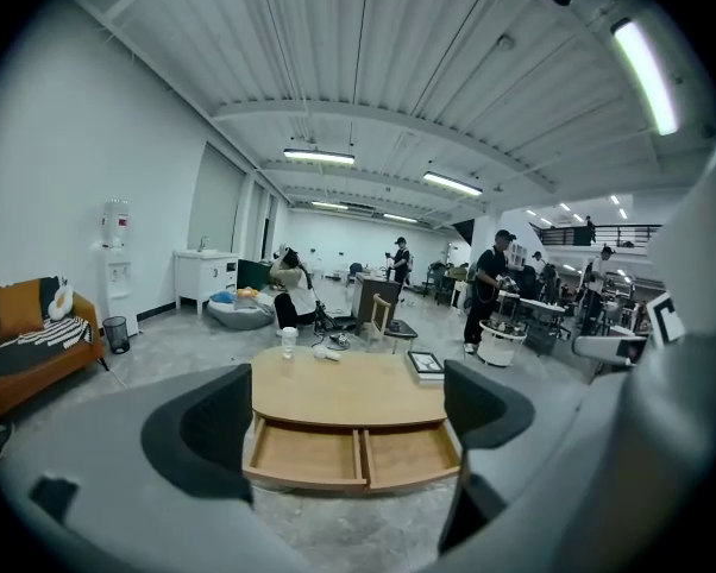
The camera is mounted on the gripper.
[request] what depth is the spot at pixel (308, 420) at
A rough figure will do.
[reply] 0.5 m
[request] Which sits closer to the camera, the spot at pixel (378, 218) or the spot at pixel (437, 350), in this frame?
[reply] the spot at pixel (437, 350)
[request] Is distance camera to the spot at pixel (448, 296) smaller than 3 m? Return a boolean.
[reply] false
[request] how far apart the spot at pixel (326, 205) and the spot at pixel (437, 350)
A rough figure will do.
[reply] 4.2 m
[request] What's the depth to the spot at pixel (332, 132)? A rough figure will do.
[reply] 2.2 m
